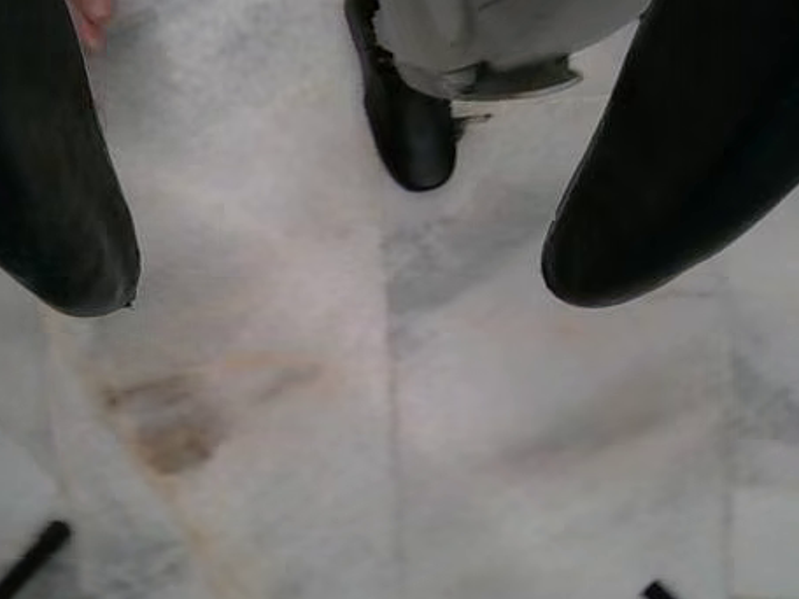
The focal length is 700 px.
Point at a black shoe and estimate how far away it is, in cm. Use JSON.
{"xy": [400, 114], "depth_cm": 56.1}
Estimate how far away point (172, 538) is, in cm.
64.7
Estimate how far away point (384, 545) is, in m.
0.65
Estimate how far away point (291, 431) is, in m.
0.64
